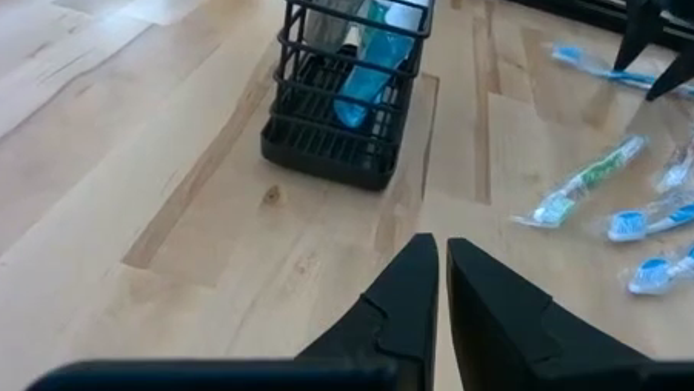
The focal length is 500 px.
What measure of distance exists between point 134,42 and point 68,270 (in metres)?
0.230

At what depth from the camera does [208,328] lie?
0.200m

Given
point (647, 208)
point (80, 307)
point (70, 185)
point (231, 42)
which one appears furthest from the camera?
point (231, 42)

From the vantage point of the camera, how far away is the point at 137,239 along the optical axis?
0.231 meters

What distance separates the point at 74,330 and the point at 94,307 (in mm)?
11

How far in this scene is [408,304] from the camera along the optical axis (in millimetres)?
73

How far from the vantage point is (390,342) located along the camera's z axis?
0.063 m

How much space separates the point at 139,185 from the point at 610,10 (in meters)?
0.643

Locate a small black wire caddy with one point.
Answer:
(347,80)

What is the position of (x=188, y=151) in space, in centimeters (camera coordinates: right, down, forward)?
(-8.8, -2.5, 28.8)

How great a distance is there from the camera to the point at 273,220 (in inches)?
10.01

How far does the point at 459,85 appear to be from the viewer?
1.394 feet

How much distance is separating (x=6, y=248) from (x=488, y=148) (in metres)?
0.279

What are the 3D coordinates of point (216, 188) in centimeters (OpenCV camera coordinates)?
(-6.7, -0.4, 26.7)

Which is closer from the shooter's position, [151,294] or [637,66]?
[151,294]

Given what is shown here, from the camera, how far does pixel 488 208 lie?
29.2 cm

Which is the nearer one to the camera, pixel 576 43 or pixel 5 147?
pixel 5 147

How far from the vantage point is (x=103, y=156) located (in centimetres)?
27.4
